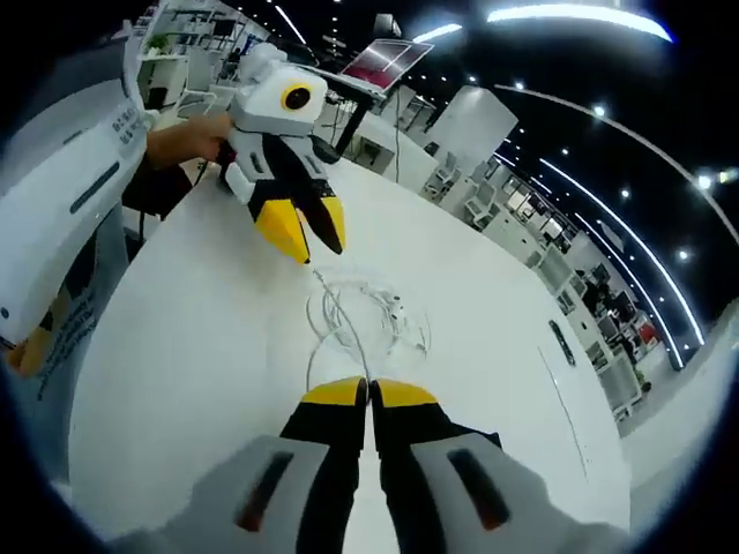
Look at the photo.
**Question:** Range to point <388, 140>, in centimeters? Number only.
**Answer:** 183.8

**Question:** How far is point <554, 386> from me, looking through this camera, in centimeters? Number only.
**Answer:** 35.2

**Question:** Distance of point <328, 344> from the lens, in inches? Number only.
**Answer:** 6.8

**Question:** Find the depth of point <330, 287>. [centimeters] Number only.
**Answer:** 21.6

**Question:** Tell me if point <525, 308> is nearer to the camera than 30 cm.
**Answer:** no

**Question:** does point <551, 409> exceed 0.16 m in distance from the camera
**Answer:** yes

